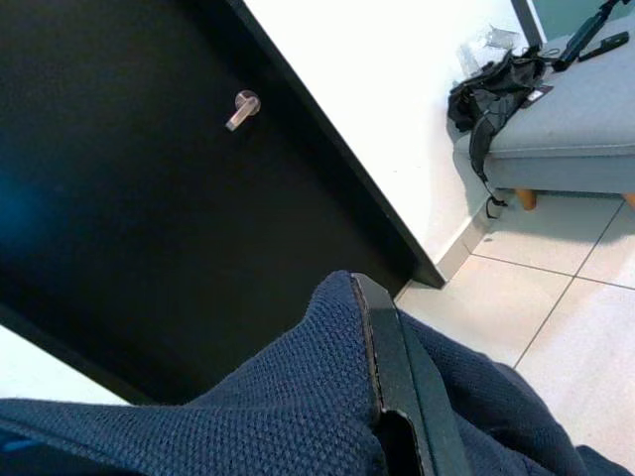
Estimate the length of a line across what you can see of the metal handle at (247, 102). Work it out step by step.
Real span ≈ 9.6 cm
Edges: (239, 125), (252, 91)
Span in the image = √((252 − 239)² + (125 − 91)²) = 36 px
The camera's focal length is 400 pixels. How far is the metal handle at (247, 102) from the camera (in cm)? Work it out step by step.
Distance from the camera = focal length × real span / span in the image = 400 × 9.6 / 36 = 106.7 cm
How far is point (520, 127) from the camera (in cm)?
105.9
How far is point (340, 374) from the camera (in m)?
0.070
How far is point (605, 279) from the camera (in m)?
1.010
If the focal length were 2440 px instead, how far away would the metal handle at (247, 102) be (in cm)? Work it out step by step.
Distance from the camera = focal length × real span / span in the image = 2440 × 9.6 / 36 = 650.7 cm
